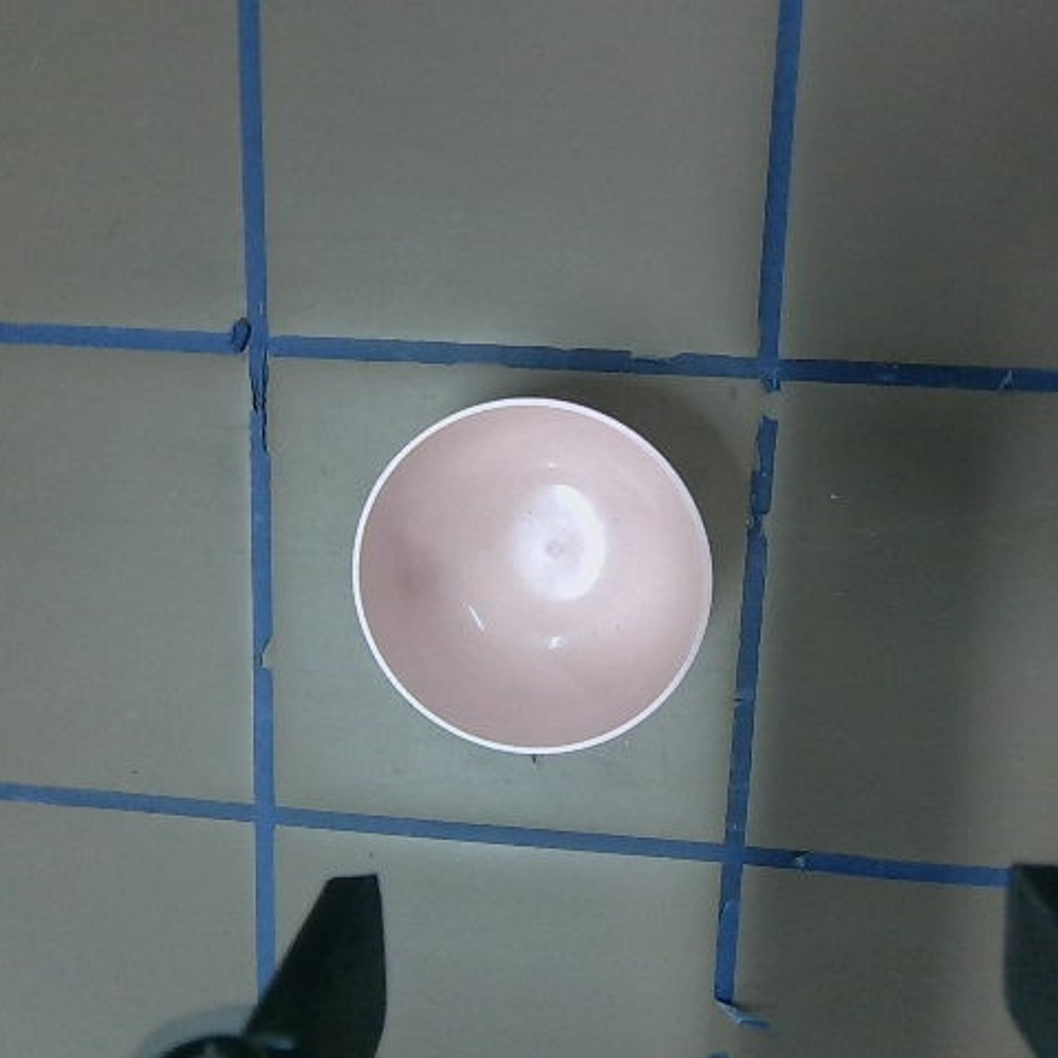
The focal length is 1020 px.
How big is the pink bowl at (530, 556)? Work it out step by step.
Actual span ≈ 14.8 cm
Opposite edges: (355, 576), (710, 576)
Span in pixels = 710 - 355 = 355 px
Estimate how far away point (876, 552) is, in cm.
47.4
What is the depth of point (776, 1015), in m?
0.522
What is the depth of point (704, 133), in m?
0.447
